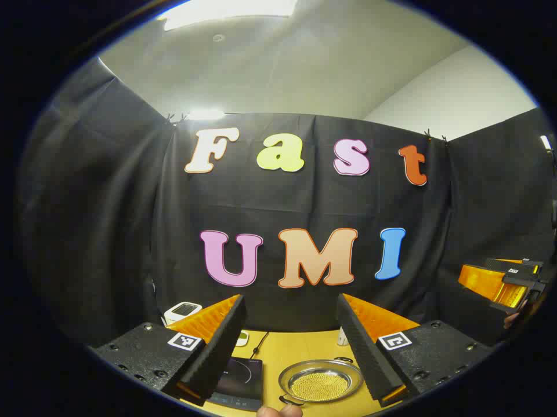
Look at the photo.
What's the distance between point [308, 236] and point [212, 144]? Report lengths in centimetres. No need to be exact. 76 centimetres
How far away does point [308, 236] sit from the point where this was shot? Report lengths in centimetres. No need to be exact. 78 centimetres
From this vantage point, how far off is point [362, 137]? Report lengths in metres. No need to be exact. 0.84 metres
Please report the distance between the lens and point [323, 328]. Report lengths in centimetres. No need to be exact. 74 centimetres
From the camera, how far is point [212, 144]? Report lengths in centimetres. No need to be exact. 95 centimetres
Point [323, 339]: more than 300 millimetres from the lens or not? Yes
